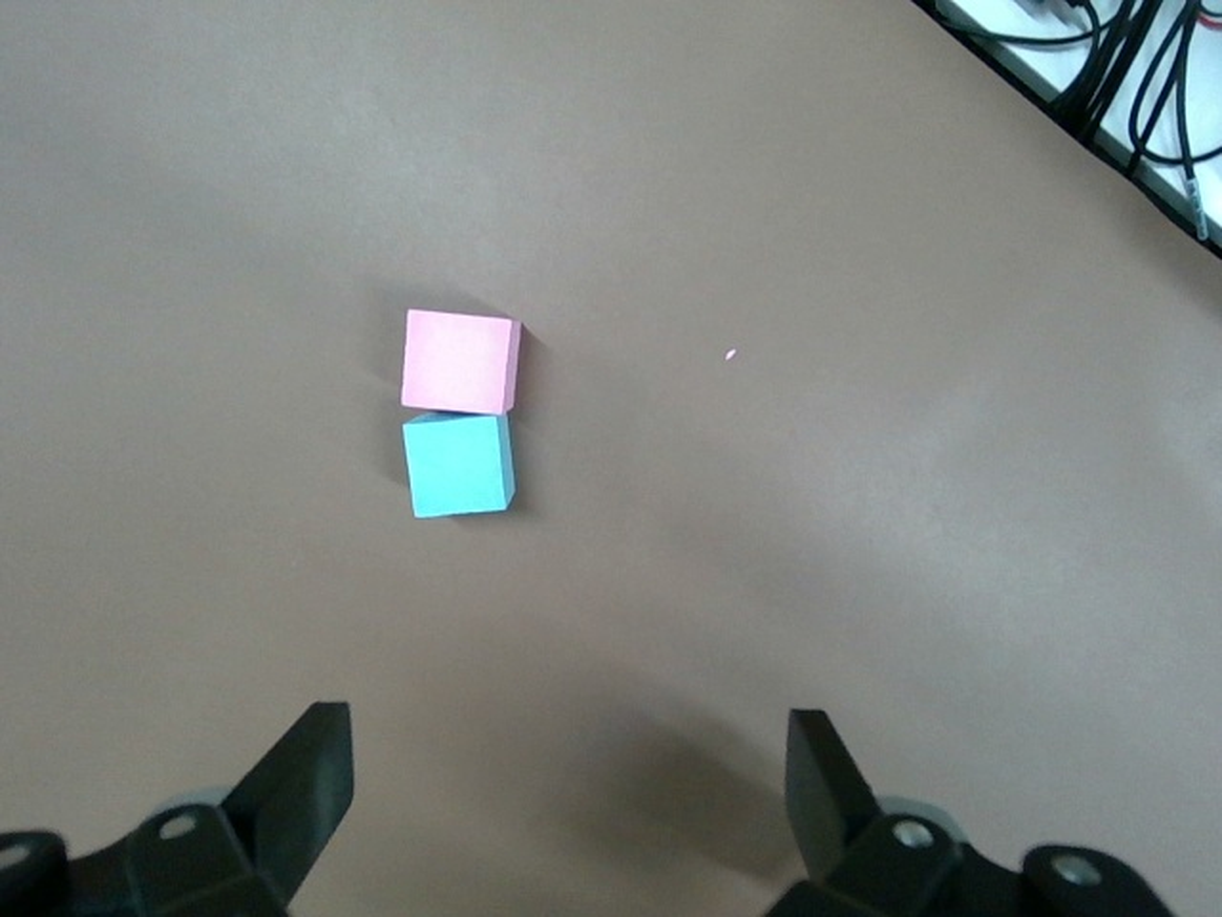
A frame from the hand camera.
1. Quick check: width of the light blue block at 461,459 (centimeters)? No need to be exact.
6 centimeters or so.
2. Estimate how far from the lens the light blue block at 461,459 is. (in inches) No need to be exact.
18 inches or so.
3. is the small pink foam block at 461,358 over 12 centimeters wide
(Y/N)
N
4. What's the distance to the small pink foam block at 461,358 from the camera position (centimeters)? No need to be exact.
About 46 centimeters.
